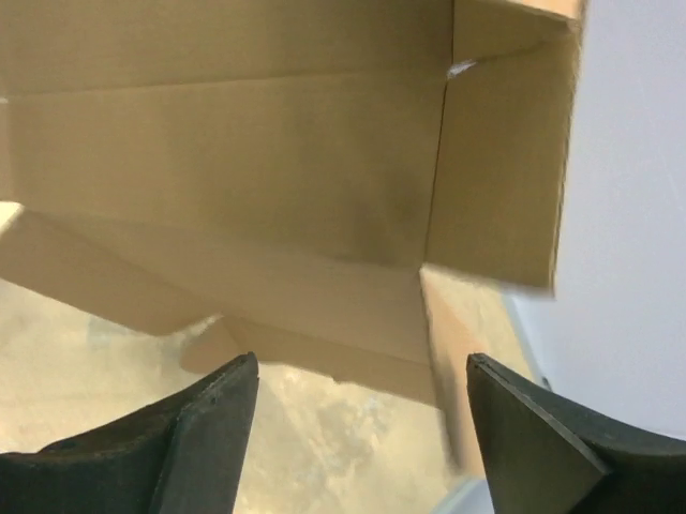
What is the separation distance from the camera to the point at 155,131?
0.205 metres

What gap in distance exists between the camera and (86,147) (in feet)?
0.764

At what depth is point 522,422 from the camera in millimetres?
90

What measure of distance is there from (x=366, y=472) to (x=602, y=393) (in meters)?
0.364

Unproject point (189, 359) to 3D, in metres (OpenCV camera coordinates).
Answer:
(-0.139, 0.093, 0.429)

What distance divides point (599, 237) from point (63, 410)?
0.578 metres

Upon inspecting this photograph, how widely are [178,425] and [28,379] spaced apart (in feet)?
1.188

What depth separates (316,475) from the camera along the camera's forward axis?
475 millimetres

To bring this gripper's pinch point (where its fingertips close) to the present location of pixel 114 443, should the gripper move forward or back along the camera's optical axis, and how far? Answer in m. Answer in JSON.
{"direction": "back", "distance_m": 0.076}

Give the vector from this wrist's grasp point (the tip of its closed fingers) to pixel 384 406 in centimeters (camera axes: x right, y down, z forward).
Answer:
(4.1, 14.3, 37.9)

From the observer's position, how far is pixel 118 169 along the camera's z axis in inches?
8.83

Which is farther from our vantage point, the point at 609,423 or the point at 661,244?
the point at 661,244

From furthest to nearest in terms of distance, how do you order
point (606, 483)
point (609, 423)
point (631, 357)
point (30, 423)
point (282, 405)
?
point (631, 357)
point (282, 405)
point (30, 423)
point (609, 423)
point (606, 483)

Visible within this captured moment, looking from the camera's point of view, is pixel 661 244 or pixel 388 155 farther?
pixel 661 244

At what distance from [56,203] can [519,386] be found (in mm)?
255

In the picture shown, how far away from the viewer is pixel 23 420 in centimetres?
36.5

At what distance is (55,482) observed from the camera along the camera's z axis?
0.051 m

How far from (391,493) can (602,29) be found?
1.789 feet

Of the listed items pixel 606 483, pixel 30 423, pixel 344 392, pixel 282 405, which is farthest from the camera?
pixel 344 392

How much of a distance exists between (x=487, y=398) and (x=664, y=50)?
0.474 m

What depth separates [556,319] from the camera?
2.100 feet

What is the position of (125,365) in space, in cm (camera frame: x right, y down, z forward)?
(-18.5, 9.3, 40.4)

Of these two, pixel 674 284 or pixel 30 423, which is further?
pixel 674 284

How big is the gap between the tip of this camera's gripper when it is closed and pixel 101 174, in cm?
16.4

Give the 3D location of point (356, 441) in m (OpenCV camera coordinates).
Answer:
(0.015, 0.202, 0.504)

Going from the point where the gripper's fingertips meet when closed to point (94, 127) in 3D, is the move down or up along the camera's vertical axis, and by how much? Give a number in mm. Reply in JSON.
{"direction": "up", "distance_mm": 89}

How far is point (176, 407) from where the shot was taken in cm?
9.5
